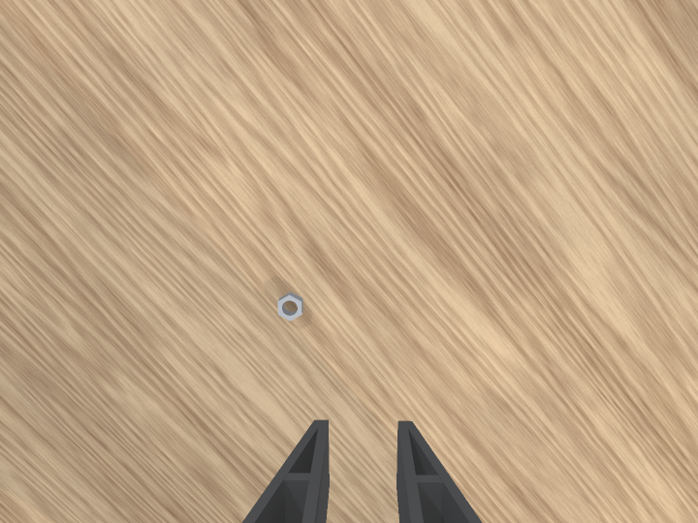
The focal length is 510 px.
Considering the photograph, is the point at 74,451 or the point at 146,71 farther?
the point at 74,451

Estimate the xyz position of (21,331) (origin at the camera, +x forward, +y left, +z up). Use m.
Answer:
(0.218, 0.139, -0.030)

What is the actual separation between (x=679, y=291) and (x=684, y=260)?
1.3 cm

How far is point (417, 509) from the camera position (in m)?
0.089

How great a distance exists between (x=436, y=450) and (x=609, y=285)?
101 mm

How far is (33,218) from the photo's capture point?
0.207 m

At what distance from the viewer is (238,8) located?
18.8 cm

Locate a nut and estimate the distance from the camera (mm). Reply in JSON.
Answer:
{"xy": [287, 313], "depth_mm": 209}

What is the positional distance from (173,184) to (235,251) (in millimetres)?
36

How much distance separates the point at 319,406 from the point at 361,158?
107 mm

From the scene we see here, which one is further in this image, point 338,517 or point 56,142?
point 338,517

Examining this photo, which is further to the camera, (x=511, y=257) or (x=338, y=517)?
(x=338, y=517)

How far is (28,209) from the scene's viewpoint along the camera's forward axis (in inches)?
8.12

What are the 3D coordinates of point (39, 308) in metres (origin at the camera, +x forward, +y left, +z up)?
(0.215, 0.130, -0.020)

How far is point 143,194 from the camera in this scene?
0.203 meters

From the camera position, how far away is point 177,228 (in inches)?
8.11

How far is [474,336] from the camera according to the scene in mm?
212

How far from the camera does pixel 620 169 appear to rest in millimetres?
196
